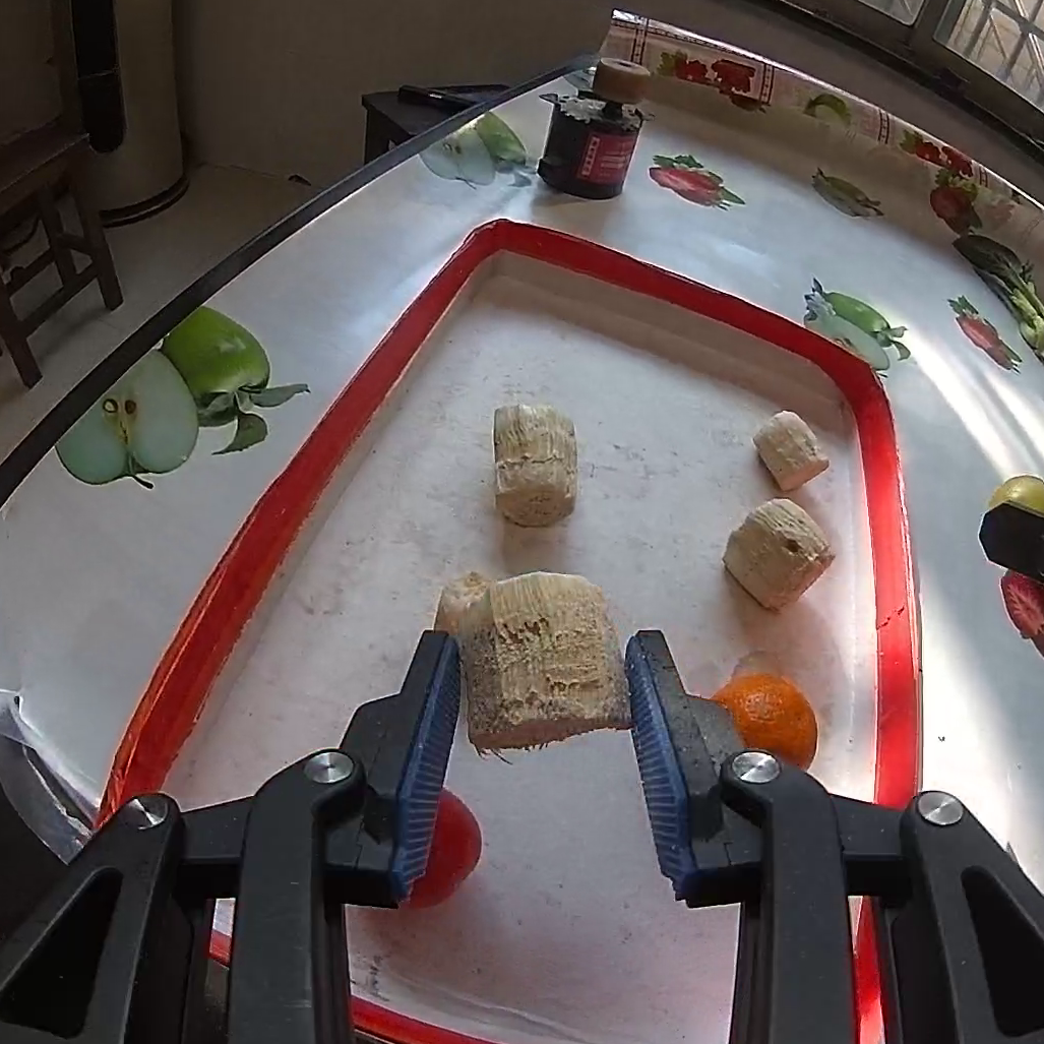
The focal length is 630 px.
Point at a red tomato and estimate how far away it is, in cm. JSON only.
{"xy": [449, 848], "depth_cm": 12.3}
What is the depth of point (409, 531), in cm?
20.1
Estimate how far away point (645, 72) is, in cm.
31.7
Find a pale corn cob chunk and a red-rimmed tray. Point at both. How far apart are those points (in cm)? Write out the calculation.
Pale corn cob chunk: at (541, 669), depth ≈ 10.7 cm
Red-rimmed tray: at (887, 471), depth ≈ 23.9 cm
Difference in the image plane ≈ 15.4 cm
Depth difference = 23.9 − 10.7 = 13.2 cm
Straight-line distance = √(difference in the image plane² + depth difference²) = √(15.4² + 13.2²) = 20.3 cm
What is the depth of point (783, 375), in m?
0.29
